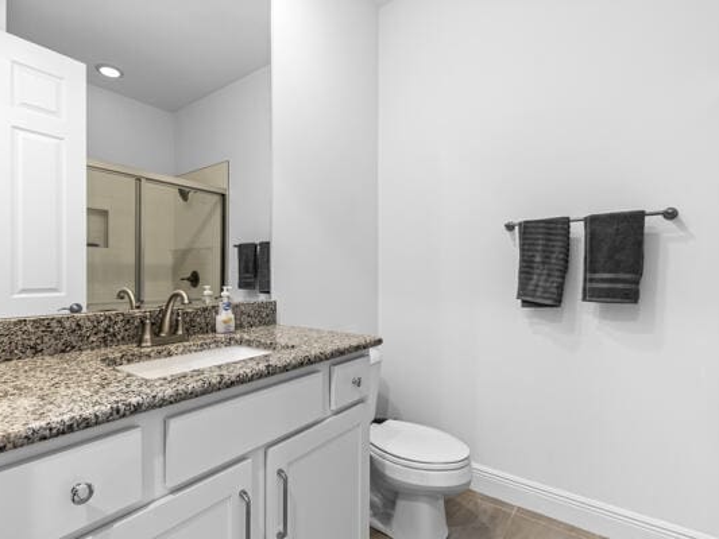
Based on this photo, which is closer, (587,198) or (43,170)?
(43,170)

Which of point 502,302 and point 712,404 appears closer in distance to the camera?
point 712,404

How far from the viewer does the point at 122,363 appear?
1.06 meters

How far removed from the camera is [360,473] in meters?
1.34

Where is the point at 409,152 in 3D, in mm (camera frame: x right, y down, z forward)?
(277, -654, 2221)

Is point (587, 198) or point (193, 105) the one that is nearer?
point (193, 105)

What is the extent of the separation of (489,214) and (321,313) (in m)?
0.96

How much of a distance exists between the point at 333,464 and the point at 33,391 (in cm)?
80

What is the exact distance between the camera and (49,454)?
2.01 feet

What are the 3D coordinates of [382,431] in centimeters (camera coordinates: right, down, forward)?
(10, 72, 174)

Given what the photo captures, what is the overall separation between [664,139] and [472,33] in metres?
1.02

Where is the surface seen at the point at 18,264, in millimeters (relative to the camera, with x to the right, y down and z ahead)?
(-889, -12, 993)

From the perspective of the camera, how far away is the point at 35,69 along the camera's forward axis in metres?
1.03

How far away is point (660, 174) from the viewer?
5.10 ft

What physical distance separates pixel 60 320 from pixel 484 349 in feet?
5.68

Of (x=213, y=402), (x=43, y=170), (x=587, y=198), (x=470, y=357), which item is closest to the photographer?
(x=213, y=402)

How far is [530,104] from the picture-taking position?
1.84 meters

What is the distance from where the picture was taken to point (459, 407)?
205 centimetres

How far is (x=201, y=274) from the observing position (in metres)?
1.45

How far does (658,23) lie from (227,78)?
5.53ft

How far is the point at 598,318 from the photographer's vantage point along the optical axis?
1679 millimetres

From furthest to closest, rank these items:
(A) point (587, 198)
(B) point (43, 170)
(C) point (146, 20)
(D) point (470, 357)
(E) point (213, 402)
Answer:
(D) point (470, 357) → (A) point (587, 198) → (C) point (146, 20) → (B) point (43, 170) → (E) point (213, 402)

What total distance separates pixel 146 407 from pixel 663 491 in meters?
1.87
